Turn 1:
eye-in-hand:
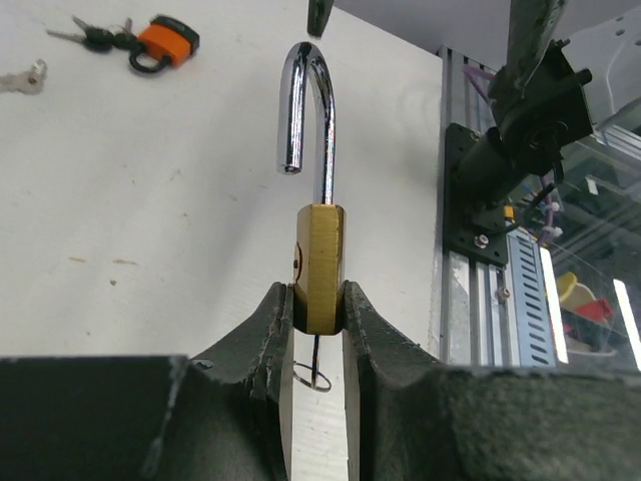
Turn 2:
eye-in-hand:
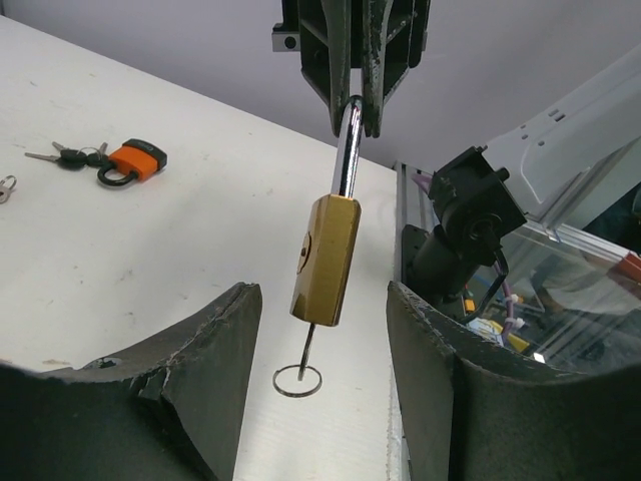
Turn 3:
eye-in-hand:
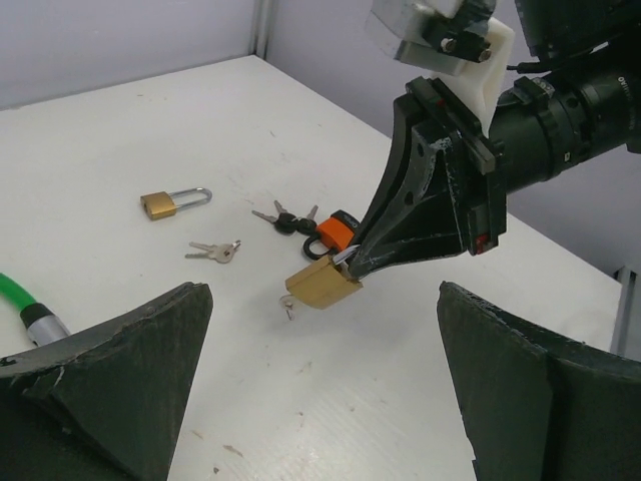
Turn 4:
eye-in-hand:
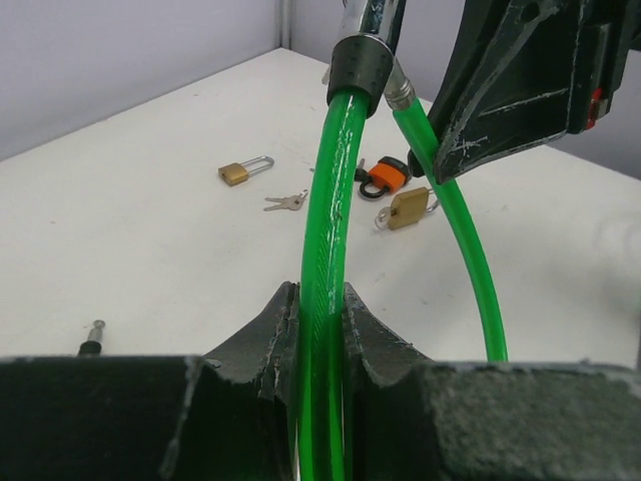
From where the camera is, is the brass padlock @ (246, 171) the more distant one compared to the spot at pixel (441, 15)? no
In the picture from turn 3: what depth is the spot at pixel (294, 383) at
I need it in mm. about 323 mm
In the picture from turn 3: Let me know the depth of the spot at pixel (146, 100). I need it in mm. about 542 mm
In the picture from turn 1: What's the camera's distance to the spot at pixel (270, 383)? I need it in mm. about 71 mm
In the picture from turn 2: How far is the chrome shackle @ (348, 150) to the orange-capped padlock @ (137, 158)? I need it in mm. about 350 mm
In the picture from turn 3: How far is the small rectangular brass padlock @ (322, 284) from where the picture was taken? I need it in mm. about 283 mm
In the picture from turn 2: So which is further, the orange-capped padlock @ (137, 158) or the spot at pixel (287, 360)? the orange-capped padlock @ (137, 158)
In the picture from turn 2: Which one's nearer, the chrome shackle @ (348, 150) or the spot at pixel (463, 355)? the spot at pixel (463, 355)
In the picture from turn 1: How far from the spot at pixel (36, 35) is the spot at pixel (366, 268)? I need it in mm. about 356 mm
